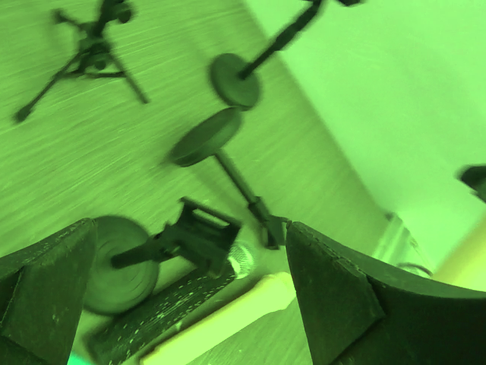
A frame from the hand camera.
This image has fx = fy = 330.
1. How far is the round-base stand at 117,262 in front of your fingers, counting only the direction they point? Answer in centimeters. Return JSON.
{"result_cm": 8.0}
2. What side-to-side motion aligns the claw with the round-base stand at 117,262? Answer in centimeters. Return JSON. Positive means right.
{"right_cm": -8.2}
